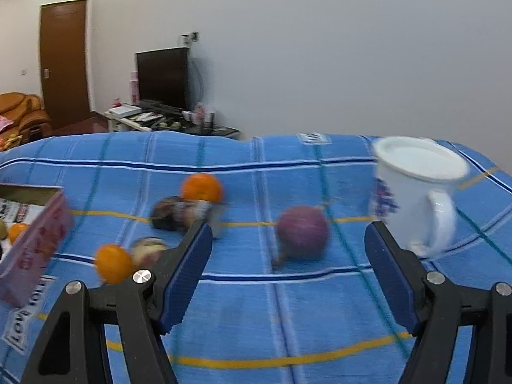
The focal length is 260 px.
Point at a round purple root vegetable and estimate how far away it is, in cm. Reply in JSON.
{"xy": [301, 226], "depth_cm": 21.1}
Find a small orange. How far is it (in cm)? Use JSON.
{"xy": [201, 186], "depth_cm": 27.2}
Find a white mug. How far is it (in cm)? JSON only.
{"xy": [418, 173], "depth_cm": 19.4}
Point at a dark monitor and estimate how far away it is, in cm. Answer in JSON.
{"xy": [163, 69], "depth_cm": 168.7}
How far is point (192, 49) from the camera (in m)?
1.658
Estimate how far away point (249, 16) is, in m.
1.336
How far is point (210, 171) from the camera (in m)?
0.312
